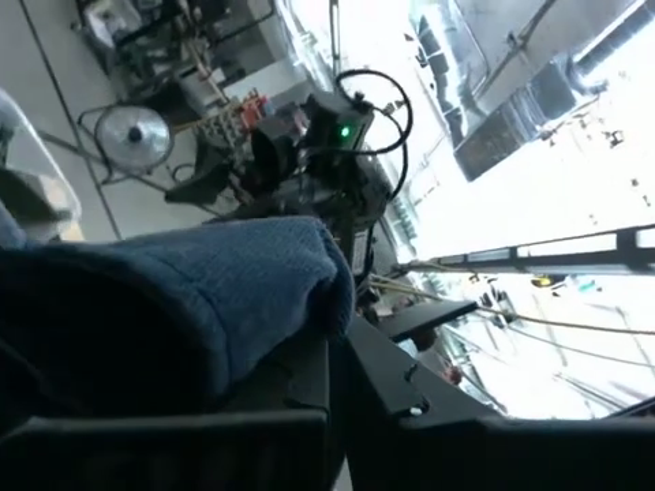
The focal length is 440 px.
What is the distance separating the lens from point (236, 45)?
4153mm

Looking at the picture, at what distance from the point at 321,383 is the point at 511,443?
1.39 inches

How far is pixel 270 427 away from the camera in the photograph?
0.116 ft

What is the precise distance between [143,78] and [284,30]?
1414 millimetres

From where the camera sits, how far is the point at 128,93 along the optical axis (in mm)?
3795

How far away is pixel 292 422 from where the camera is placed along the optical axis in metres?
0.036

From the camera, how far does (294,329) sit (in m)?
0.088

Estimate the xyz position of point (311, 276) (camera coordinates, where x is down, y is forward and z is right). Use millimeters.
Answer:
(6, 94, -4)

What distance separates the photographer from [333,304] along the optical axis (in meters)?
0.099

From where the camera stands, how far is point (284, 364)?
7.3 cm

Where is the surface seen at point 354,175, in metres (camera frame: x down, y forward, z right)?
(-0.081, 0.515, 0.029)

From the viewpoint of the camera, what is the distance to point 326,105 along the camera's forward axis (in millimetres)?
481

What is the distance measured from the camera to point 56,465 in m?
0.035

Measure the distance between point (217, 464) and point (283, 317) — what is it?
0.173 ft

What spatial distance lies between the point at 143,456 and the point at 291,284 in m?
0.057

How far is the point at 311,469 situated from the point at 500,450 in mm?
16

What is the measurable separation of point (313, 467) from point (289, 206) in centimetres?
43.2

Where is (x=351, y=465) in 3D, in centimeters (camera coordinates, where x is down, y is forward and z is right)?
(4.2, 8.4, 0.4)
